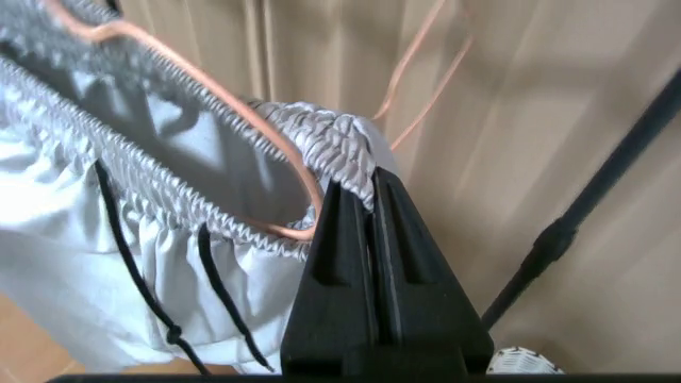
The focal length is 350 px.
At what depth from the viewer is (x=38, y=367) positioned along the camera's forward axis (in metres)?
1.065

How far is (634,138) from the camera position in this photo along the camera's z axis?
286 mm

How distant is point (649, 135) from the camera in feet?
0.899

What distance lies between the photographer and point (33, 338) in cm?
112.1

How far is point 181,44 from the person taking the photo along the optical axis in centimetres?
72.6

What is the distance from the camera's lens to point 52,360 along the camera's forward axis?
1080 millimetres
